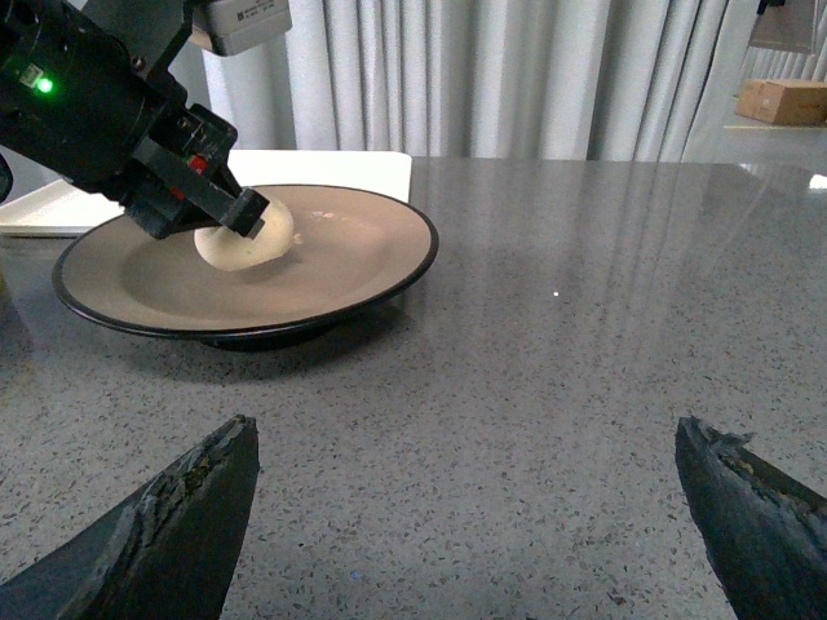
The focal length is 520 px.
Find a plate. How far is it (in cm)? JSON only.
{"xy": [350, 252], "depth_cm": 36.2}
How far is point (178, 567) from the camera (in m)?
0.073
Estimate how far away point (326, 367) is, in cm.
28.2
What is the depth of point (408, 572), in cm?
17.8
